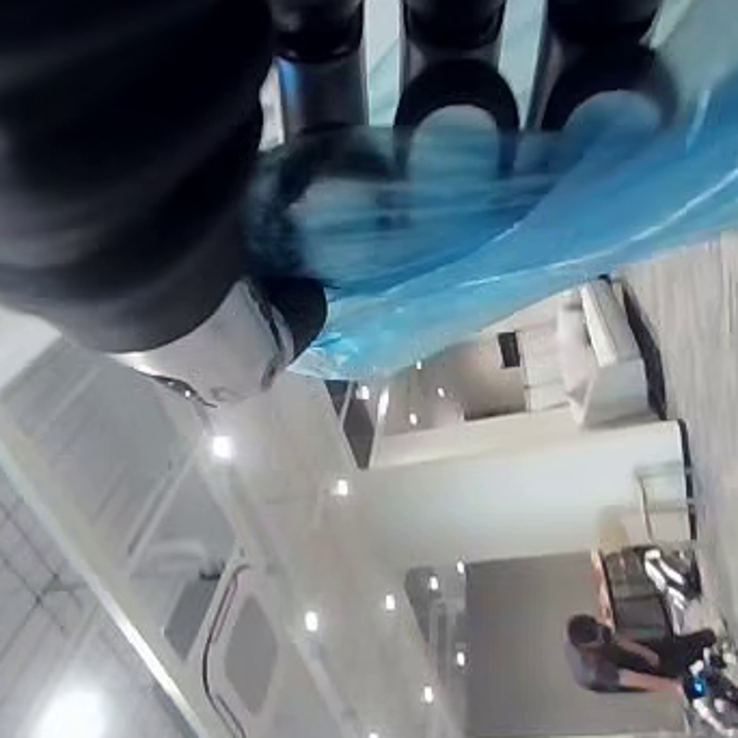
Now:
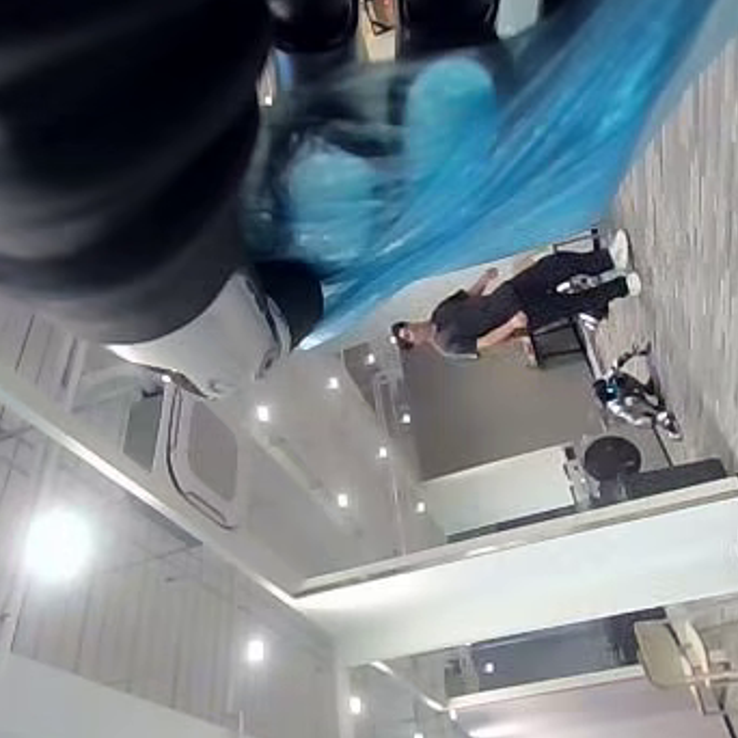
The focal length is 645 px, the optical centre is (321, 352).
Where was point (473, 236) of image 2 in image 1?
moved
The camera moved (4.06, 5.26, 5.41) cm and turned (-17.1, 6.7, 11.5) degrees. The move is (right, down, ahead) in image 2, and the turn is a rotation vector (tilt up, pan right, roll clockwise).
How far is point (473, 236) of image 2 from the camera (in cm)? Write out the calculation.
Match in image 1: it moved, so can't triangulate
Depth by eye ≈ 10.2 cm
